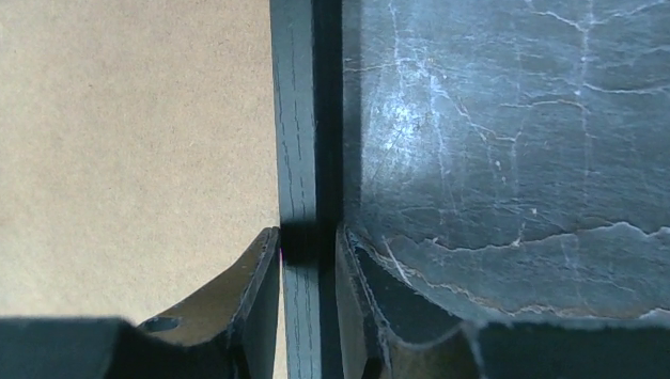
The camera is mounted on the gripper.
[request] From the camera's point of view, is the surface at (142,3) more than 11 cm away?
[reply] yes
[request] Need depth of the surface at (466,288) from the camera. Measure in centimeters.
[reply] 13.5 cm
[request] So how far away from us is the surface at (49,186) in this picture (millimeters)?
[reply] 251 mm
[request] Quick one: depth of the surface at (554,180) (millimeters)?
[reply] 116 mm
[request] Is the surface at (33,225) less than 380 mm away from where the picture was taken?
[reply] yes
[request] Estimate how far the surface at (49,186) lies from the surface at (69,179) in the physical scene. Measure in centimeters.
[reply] 2.4 cm
